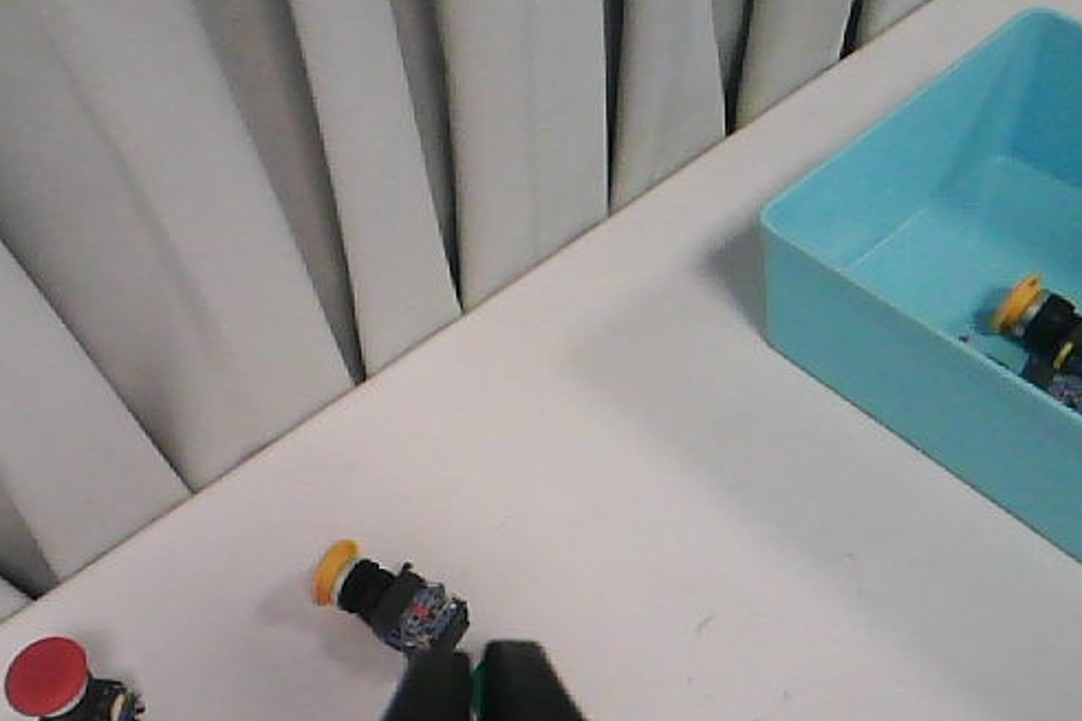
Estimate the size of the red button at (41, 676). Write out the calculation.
True size ≈ 3.6 cm
Edge pixels: (7, 676), (87, 676)
Size in the image = 87 - 7 = 80 px
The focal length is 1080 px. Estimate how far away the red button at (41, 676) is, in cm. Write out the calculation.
Distance = focal length · true size / size in the image = 1080 · 3.6 / 80 = 48.6 cm
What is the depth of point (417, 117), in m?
0.560
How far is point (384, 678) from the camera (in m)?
0.554
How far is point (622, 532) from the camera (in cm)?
58.4
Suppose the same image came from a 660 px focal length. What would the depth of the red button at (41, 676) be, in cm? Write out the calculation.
Distance = focal length · true size / size in the image = 660 · 3.6 / 80 = 29.7 cm
